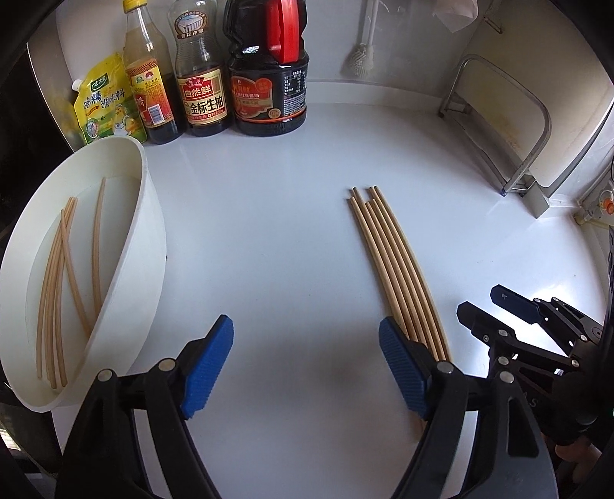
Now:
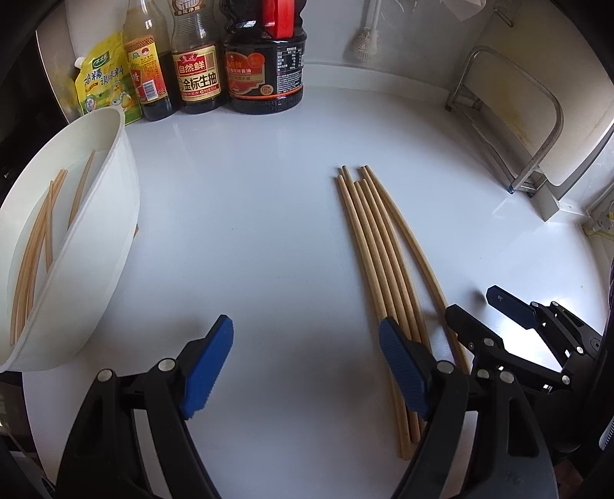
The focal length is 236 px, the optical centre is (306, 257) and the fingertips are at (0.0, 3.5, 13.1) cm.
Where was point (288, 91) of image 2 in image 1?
[294, 113]
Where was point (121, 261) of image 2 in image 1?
[159, 293]
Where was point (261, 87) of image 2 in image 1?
[269, 111]
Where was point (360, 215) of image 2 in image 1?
[374, 233]
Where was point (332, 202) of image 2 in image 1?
[346, 222]
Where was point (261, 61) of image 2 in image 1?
[269, 86]
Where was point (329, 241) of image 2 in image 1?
[345, 257]
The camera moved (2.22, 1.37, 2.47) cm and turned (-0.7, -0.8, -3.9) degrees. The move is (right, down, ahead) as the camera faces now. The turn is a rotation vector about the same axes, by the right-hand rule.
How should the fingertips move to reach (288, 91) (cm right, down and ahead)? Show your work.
Match in image 1: (294, 113)
Lens distortion: too large to triangulate
Depth by eye ≈ 23.3 cm
Right of the camera ≈ -2.2 cm
Down from the camera ≈ -20.0 cm
Offset = (right, down, depth) − fingertips = (-2.2, -20.0, 23.3) − (0.0, 3.5, 13.1) = (-2.2, -23.5, 10.2) cm
Would the fingertips close on that exact spot? no
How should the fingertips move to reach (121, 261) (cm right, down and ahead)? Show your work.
Match in image 1: (159, 293)
Lens distortion: too large to triangulate
Depth by eye ≈ 13.8 cm
Right of the camera ≈ -14.1 cm
Down from the camera ≈ 0.4 cm
Offset = (right, down, depth) − fingertips = (-14.1, 0.4, 13.8) − (0.0, 3.5, 13.1) = (-14.1, -3.1, 0.7) cm
Would the fingertips close on that exact spot? no
